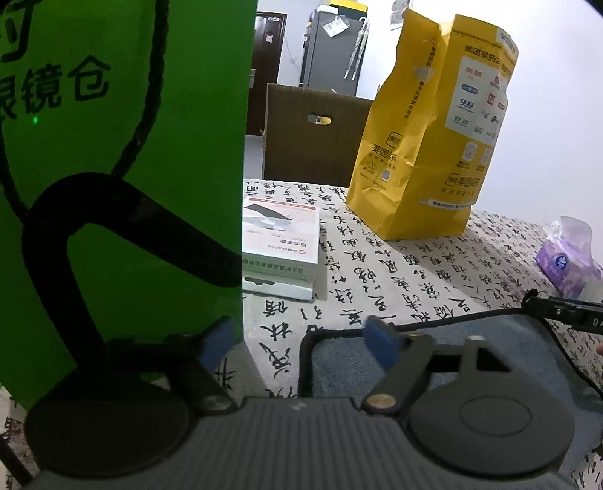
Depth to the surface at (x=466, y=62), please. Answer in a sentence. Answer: The depth at the surface at (x=466, y=62) is 21.7 cm.
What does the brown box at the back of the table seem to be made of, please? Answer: It looks like cardboard.
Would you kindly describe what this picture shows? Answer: A gripper's black fingers are in front of a table with a character-patterned cloth, holding a tall yellow package, a small white box, a purple packet and a grey mat, with a large green item with black cords on the left.
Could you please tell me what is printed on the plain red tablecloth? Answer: The tablecloth is not plain red; it is whitish with black written characters all over it.
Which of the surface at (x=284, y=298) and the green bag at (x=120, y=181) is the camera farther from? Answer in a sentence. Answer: Of the surface at (x=284, y=298) and the green bag at (x=120, y=181), the more remote from the camera is the surface at (x=284, y=298).
